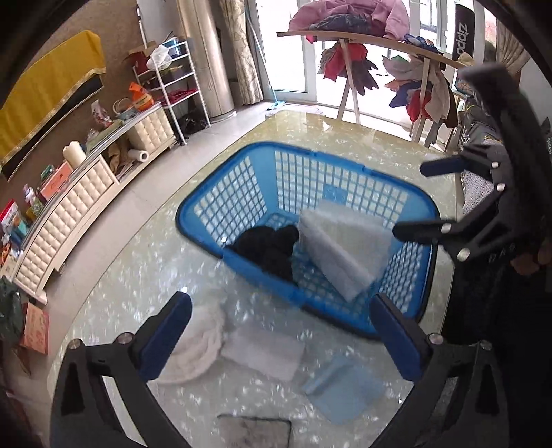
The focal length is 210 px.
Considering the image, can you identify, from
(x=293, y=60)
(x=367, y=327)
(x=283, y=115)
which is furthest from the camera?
(x=293, y=60)

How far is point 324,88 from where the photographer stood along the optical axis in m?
1.409

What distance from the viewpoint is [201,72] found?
117.4 cm

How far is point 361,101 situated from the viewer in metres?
1.373

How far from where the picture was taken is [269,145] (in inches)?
10.31

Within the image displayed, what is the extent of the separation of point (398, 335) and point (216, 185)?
0.229 m

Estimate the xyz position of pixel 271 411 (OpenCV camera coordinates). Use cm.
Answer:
(-0.9, 20.5, 17.6)

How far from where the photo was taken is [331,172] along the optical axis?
24.1 cm

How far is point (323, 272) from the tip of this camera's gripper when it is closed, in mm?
136

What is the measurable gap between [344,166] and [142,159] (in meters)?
1.404

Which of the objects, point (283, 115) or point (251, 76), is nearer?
point (283, 115)

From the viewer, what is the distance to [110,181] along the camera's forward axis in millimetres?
1003

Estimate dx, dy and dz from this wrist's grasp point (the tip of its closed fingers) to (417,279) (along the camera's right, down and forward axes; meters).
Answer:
(0.117, 0.006, 0.017)

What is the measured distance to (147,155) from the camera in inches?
45.83

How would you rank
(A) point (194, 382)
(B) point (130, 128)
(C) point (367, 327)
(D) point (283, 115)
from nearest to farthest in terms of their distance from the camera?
(C) point (367, 327) → (A) point (194, 382) → (D) point (283, 115) → (B) point (130, 128)

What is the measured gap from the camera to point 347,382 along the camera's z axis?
187 millimetres

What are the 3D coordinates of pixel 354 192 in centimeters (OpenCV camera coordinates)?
(9.2, -4.8, 24.1)

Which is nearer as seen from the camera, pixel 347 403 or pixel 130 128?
pixel 347 403

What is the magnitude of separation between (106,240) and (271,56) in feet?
6.068

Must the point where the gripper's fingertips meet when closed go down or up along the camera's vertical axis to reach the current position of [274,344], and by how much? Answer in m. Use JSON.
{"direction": "down", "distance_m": 0.099}

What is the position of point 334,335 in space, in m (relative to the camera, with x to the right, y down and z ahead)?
(0.067, 0.124, 0.225)

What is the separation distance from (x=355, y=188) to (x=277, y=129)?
1.220ft

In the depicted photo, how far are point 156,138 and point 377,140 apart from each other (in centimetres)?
138.5

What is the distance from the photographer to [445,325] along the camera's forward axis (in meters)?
0.202

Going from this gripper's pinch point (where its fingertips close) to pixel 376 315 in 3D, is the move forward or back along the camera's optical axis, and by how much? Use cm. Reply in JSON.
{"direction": "back", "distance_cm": 3.8}

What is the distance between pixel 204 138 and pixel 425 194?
1513mm

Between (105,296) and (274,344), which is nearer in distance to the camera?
(274,344)
